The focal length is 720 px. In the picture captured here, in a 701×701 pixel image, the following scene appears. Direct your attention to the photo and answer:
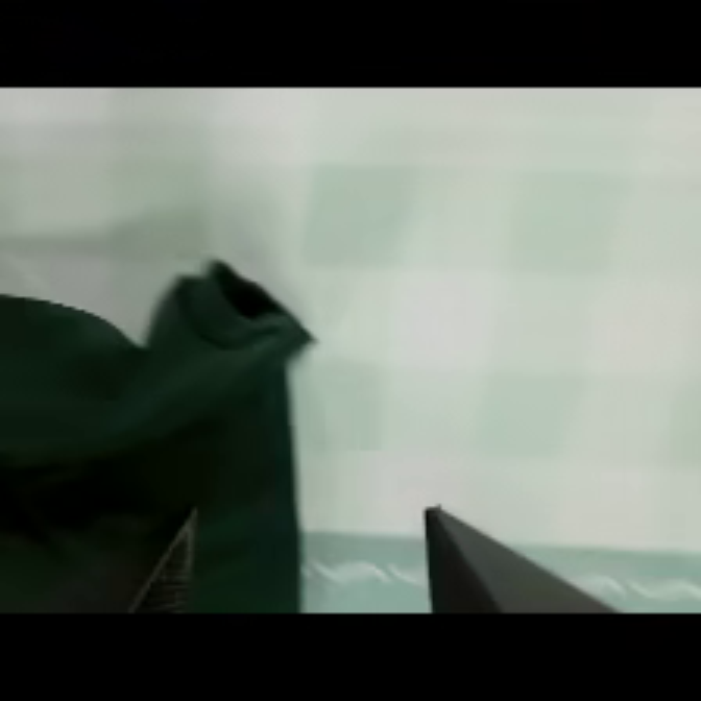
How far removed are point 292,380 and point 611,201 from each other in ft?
0.471

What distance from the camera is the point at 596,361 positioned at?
0.967 feet

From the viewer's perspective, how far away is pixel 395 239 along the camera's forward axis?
286 mm

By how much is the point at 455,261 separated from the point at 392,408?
0.067m

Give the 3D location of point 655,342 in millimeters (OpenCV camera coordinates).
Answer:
(142, -19, 291)

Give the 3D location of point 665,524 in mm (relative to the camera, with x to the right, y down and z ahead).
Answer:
(158, 58, 315)

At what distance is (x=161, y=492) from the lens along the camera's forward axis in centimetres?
31.2

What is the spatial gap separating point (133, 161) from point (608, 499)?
0.805ft

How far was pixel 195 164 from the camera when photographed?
0.931 feet

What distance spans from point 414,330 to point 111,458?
0.458 ft

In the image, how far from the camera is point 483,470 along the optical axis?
31.3 cm

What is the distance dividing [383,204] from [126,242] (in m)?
0.106

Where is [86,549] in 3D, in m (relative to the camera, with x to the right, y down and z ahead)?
(-0.097, 0.071, 0.319)

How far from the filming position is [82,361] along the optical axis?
30.2cm

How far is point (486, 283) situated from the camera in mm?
288

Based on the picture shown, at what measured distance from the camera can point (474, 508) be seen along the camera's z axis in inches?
12.52

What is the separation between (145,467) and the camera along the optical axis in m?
0.309

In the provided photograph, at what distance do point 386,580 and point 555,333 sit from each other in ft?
0.439
